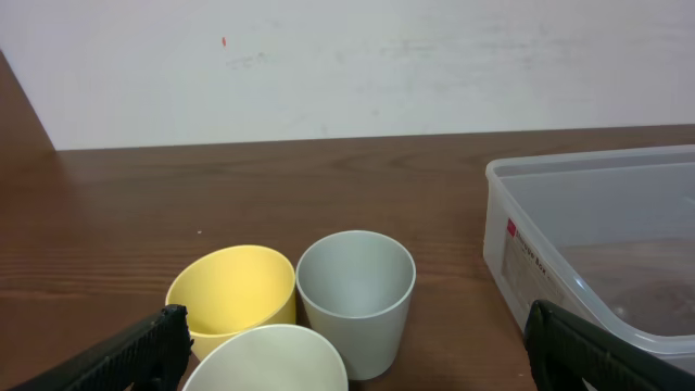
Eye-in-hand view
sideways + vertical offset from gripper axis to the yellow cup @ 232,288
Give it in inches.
The gripper should go 3 inches to the left and 4 inches down.

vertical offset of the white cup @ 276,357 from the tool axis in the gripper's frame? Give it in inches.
The TCP, moving up or down in the gripper's frame to center on the white cup @ 276,357, needs to go 4 inches down.

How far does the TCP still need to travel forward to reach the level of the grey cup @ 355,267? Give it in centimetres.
Close to 15 centimetres.

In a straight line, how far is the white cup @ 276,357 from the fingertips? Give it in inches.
Roughly 5 inches.

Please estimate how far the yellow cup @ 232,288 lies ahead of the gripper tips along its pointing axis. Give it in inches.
5 inches more.

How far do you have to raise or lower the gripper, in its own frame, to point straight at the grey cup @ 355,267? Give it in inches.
The TCP, moving up or down in the gripper frame to center on the grey cup @ 355,267, needs to go 4 inches down.

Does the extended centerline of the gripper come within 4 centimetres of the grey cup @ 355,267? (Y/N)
N.

